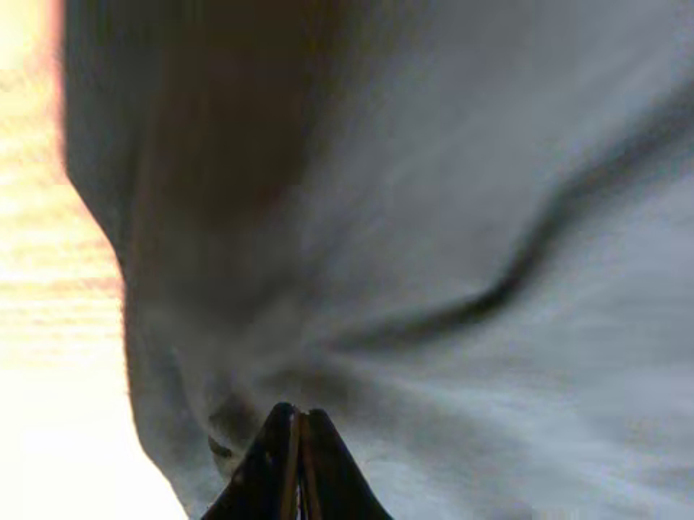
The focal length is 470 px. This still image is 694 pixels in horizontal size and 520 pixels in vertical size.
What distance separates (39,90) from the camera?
0.364ft

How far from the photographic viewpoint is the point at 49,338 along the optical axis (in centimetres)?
14.6

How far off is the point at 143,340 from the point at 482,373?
0.111 metres

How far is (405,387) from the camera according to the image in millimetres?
160

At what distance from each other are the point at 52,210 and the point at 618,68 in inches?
5.90

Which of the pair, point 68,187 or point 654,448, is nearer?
point 68,187

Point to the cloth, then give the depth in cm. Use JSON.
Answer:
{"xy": [490, 217], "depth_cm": 13.3}

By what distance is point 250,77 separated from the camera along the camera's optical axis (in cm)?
11.2

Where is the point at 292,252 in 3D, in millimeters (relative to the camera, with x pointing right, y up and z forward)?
(-16, 2, 138)

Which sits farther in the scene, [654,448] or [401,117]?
[654,448]

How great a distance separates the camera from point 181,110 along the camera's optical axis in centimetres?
11.6

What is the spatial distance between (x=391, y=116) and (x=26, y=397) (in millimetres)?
158

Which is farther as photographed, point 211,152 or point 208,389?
point 208,389

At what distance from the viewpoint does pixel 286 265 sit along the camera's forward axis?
0.459ft

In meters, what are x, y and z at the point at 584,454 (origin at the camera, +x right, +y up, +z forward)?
(0.084, -0.069, 0.174)

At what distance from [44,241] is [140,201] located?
3.4cm

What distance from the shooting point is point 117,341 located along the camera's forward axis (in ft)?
0.486

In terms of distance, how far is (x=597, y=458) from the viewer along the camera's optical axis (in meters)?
0.174
